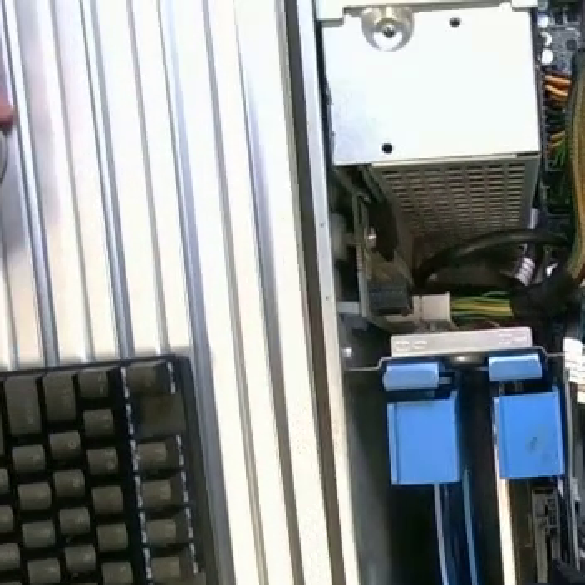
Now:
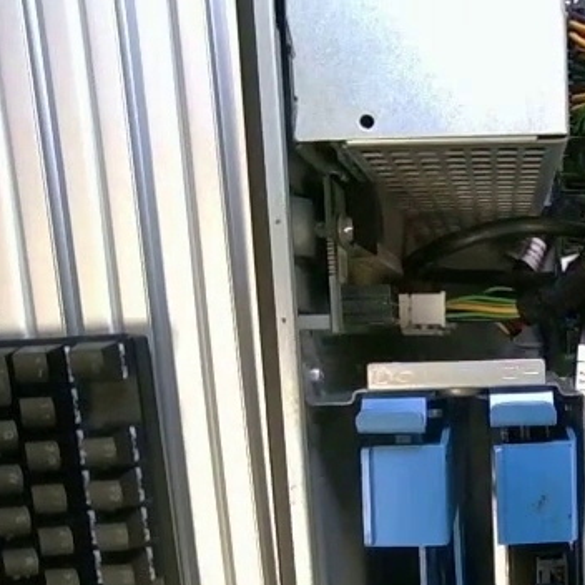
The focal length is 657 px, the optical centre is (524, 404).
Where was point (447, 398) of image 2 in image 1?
[455, 369]
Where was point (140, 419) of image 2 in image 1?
[184, 429]
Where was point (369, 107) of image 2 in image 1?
[389, 137]
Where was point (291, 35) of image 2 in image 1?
[329, 89]
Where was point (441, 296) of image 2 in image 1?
[446, 296]
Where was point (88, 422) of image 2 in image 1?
[140, 433]
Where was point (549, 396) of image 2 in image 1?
[536, 356]
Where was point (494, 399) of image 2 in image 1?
[491, 360]
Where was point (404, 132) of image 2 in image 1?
[415, 155]
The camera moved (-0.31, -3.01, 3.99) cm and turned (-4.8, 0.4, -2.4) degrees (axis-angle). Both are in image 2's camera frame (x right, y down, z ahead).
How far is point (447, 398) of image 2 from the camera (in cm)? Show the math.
Match in image 1: (455, 369)
Lens distortion: small
With the camera's turn undone = (455, 369) rotated by (4.8, -0.4, 2.4) degrees = (452, 310)
Parallax in y = 310 - 398 = -88 px
Pixels from centre = 310 - 404 = -94 px
Depth = (focal length * move down - pixels from centre * move ahead) / parallax = (657 * (-3.01) - (-94) * 3.99) / (-88) = (-1977.57 - (-375.06)) / (-88) = -1602.51 / (-88) = 18.2 cm
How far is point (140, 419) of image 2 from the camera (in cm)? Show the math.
Match in image 1: (184, 429)
Lens distortion: small
With the camera's turn undone = (184, 429) rotated by (4.8, -0.4, 2.4) degrees = (178, 359)
Parallax in y = 359 - 419 = -60 px
Pixels from centre = 359 - 404 = -45 px
Depth = (focal length * move down - pixels from centre * move ahead) / parallax = (657 * (-3.01) - (-45) * 3.99) / (-60) = (-1977.57 - (-179.55)) / (-60) = -1798.02 / (-60) = 30.0 cm
